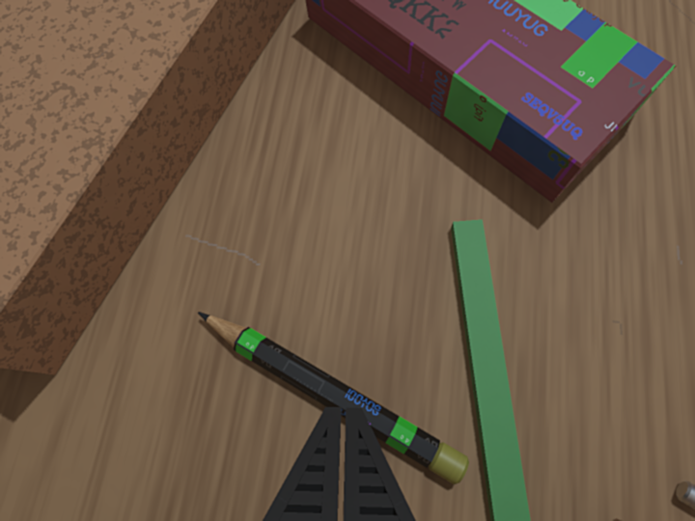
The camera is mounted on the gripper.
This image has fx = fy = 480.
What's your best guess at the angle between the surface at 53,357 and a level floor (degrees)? 90
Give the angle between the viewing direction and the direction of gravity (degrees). 18
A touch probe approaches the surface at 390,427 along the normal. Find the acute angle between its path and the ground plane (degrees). 90
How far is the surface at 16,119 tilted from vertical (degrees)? 90
